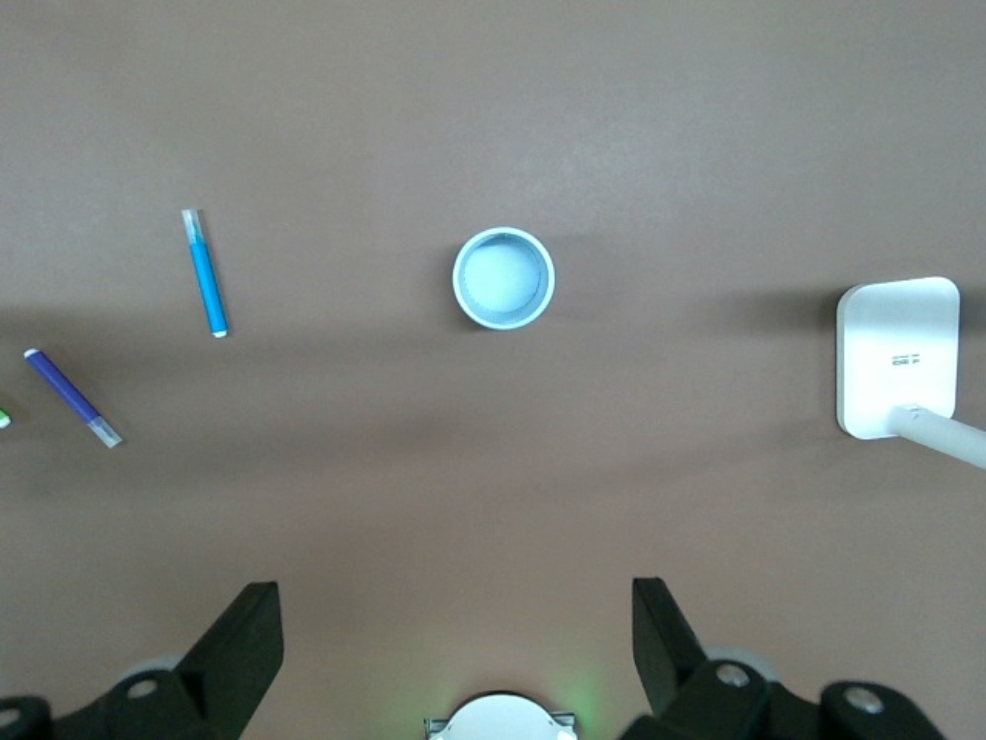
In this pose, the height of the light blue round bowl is 0.064 m.
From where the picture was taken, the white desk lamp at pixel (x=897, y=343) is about 0.620 m away.
